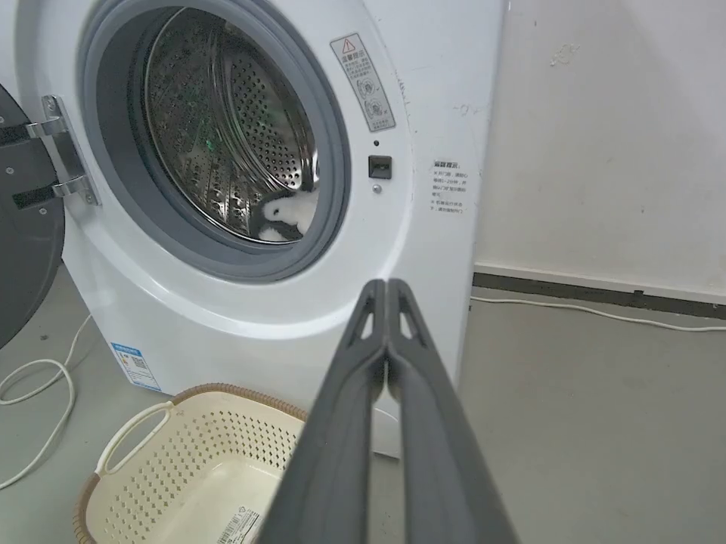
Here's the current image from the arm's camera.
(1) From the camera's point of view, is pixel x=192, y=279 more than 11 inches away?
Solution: Yes.
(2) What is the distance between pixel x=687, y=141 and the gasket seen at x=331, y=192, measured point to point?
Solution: 29.0 inches.
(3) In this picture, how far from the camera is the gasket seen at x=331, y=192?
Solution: 14.9 inches.
